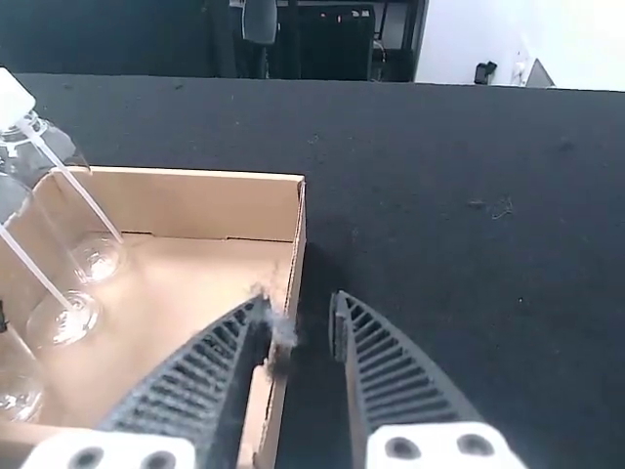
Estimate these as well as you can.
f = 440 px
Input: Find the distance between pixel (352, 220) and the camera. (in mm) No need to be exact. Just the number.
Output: 284
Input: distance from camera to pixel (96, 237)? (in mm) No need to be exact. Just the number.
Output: 291
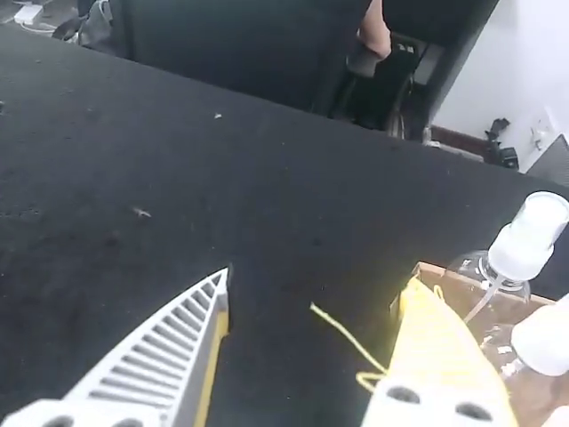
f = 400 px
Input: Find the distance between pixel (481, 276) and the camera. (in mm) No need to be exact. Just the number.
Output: 207
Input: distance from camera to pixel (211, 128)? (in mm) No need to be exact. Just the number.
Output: 386
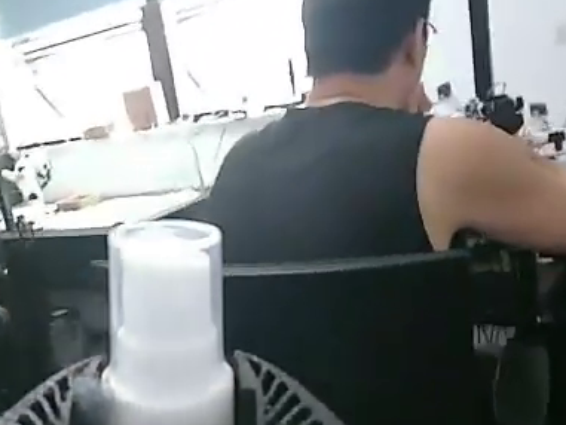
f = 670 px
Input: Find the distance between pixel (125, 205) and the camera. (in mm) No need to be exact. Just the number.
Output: 2474
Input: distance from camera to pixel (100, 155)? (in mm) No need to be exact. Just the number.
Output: 2767
